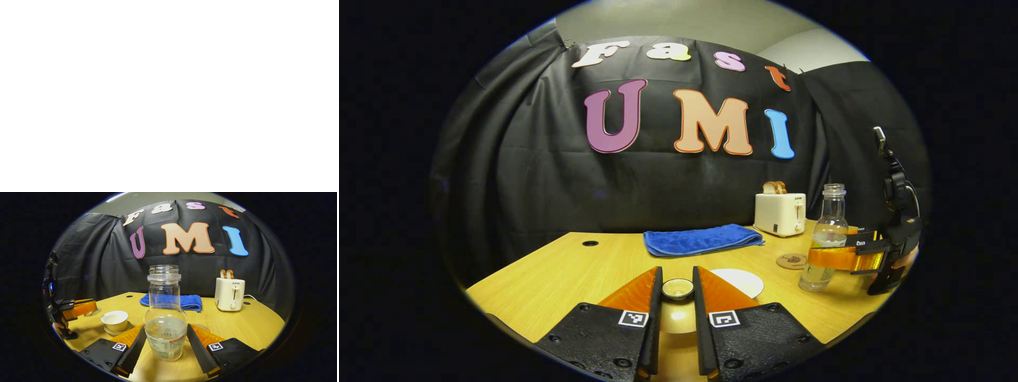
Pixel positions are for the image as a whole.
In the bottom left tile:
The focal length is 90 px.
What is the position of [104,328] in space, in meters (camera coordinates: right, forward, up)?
(-0.175, 0.157, -0.120)

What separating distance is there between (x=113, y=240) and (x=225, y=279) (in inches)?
37.38

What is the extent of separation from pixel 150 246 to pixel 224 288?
0.562 meters

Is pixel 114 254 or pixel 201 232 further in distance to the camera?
pixel 114 254

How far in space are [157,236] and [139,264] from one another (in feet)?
0.909

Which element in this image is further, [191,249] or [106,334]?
[191,249]

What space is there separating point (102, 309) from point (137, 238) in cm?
60.9

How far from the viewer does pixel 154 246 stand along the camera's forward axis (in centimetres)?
51.7

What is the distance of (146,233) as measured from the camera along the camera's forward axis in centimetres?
50.8

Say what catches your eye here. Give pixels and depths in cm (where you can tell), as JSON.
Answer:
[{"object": "folded blue plush towel", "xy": [184, 301], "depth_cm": 38.1}, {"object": "open teacup", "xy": [115, 320]}, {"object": "water bottle", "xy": [164, 319]}, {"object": "boxy white toaster", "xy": [230, 293], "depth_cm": 25.4}]

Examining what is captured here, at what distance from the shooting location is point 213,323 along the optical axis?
0.212m

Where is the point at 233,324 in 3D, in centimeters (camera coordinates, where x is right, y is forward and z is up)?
(20.1, 18.0, -12.3)

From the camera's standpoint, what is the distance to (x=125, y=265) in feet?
2.163

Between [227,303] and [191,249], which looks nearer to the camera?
[227,303]

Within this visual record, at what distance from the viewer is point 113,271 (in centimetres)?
63.3

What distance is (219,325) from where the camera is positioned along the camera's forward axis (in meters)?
0.197

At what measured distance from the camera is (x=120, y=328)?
16.4cm

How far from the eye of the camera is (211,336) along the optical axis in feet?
0.287
